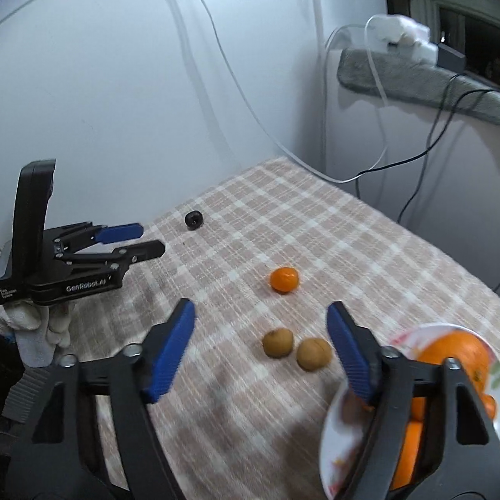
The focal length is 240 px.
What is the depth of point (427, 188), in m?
0.335
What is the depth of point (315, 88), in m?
0.384
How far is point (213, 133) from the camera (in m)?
0.323
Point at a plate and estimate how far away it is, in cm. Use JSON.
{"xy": [345, 424], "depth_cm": 12.1}
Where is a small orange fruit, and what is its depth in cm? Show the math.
Location: (285, 278)
Edge pixels: (270, 280), (299, 280)
Size in the image = 299 - 270 = 29 px
True size ≈ 2.8 cm
Depth = focal length × true size / size in the image = 240 × 2.8 / 29 = 23.2 cm
